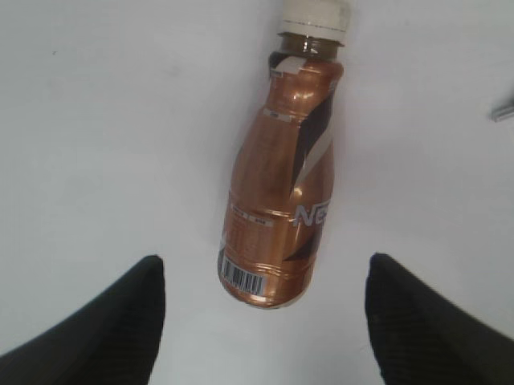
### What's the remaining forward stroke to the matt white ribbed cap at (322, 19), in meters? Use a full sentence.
The forward offset of the matt white ribbed cap at (322, 19) from the gripper's fingertips along the gripper's pointing direction is 0.092 m.

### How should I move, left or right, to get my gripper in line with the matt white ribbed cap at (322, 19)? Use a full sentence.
Compared with the jaws, the matt white ribbed cap at (322, 19) is off to the right.

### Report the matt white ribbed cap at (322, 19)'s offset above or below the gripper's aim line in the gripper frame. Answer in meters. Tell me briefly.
It's 0.076 m up.

